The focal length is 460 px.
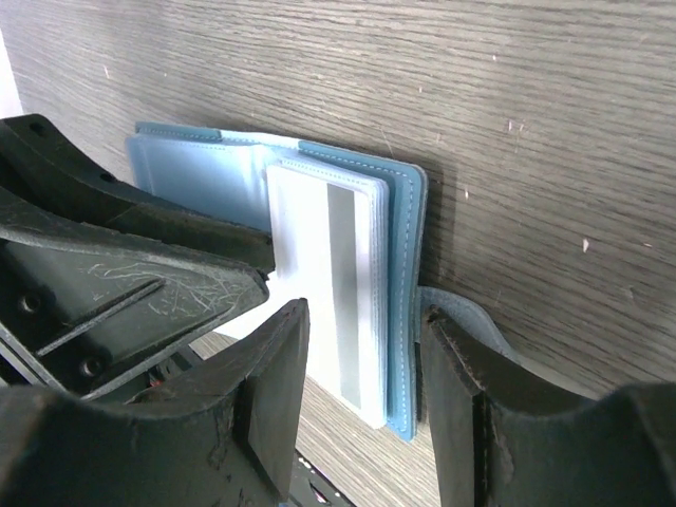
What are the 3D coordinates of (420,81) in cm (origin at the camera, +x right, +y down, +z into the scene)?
(2.3, -4.8, 12.7)

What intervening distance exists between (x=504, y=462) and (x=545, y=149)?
78mm

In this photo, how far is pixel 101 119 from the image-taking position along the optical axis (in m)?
0.308

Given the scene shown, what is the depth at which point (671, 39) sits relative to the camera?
0.083m

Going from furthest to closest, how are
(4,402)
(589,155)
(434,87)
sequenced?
(434,87) > (589,155) > (4,402)

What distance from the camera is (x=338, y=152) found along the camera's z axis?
152 mm

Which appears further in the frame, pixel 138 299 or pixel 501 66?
pixel 138 299

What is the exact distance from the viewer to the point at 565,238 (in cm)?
10.9

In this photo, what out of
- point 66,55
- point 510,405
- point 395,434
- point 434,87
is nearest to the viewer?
point 510,405

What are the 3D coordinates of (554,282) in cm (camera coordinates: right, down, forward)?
(5.6, 0.8, 11.5)

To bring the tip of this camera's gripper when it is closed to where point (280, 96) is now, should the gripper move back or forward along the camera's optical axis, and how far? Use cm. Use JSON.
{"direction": "forward", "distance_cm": 2.3}

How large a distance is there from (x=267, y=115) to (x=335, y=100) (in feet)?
0.129

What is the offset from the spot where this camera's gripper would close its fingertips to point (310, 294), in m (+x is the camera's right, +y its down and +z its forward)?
(-0.019, -0.005, 0.024)

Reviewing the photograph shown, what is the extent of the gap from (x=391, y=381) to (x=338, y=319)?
29 mm

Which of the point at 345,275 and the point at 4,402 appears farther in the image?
the point at 345,275

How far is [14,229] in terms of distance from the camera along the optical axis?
0.148m

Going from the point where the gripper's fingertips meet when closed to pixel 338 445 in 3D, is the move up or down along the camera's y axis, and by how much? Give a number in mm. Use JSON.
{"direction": "down", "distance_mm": 72}

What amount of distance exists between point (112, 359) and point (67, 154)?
0.086 meters

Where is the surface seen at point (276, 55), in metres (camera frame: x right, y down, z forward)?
(-0.022, -0.071, 0.167)

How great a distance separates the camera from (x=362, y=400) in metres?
0.171

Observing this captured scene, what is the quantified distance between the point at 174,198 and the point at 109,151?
13.5cm

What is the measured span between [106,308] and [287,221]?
69 millimetres

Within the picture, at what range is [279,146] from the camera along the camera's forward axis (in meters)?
0.174

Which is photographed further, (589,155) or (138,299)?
(138,299)

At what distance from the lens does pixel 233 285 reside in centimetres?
15.8

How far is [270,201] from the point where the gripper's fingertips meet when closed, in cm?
5.7

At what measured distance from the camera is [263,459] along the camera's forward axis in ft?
0.288
